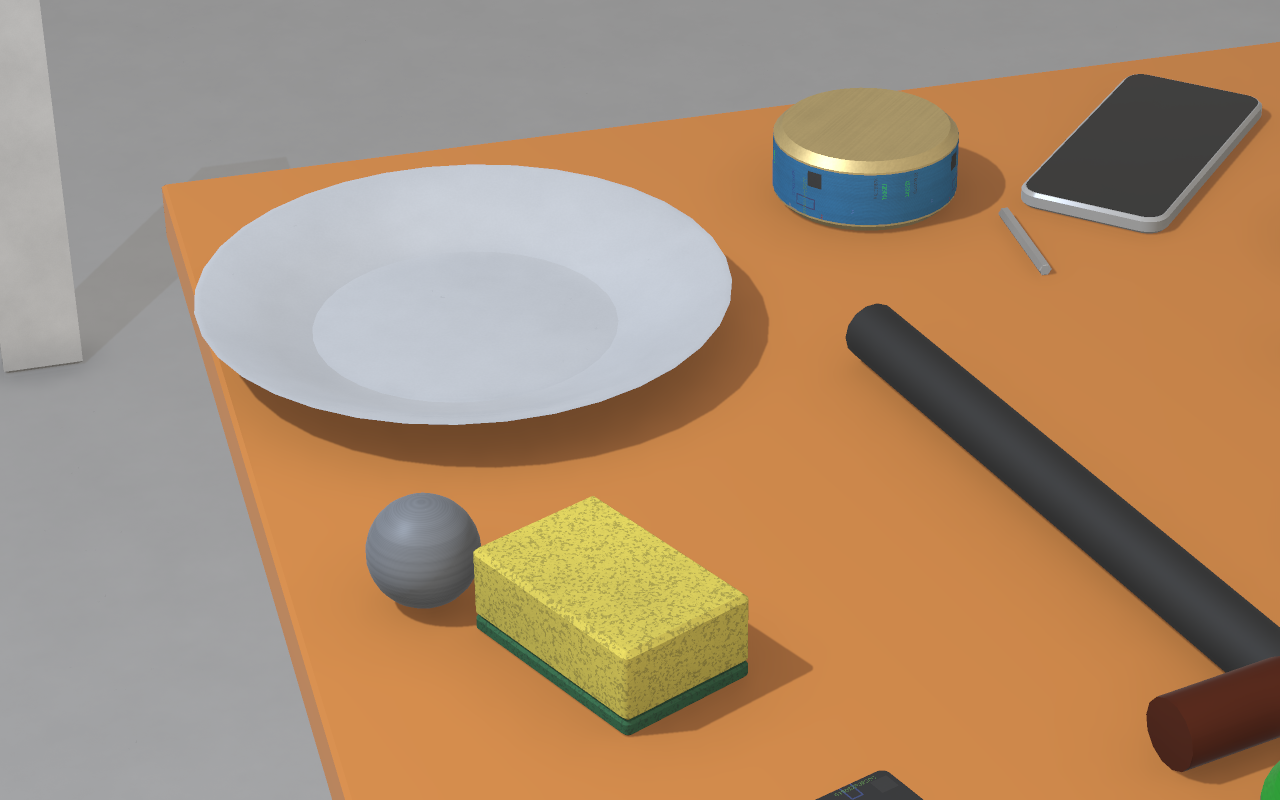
Of the plate seen at (462, 294) and the ball seen at (422, 550), the more distant from the viewpoint is the plate.
The phone seen at (1142, 153) lies at roughly 1.45m from the camera.
The phone seen at (1142, 153) and the can seen at (865, 158) are 0.15m apart.
